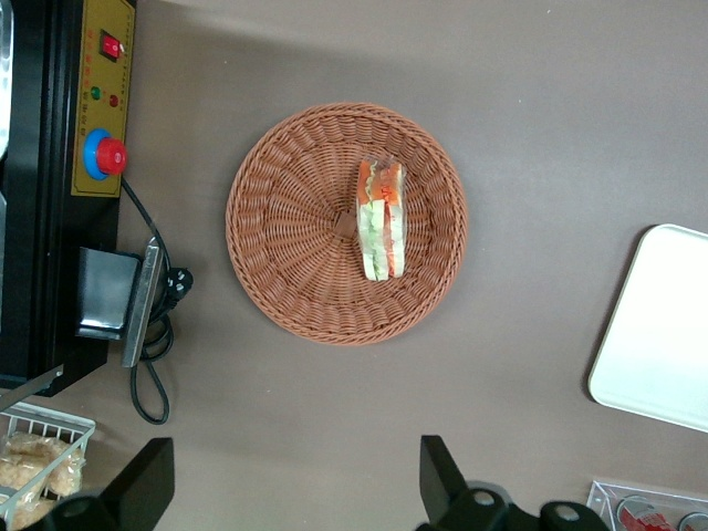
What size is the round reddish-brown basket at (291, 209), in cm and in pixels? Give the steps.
Real span ≈ 29.0 cm
Opposite edges: (346, 103), (346, 344)
Apparent span = 344 - 103 = 241 px
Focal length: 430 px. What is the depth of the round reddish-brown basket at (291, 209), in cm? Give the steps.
Depth = focal length * real span / apparent span = 430 * 29.0 / 241 = 51.7 cm
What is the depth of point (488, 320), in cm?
59.0
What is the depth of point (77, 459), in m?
0.583
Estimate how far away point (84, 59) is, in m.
0.433
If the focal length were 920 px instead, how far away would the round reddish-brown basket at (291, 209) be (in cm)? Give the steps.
Depth = focal length * real span / apparent span = 920 * 29.0 / 241 = 110.7 cm
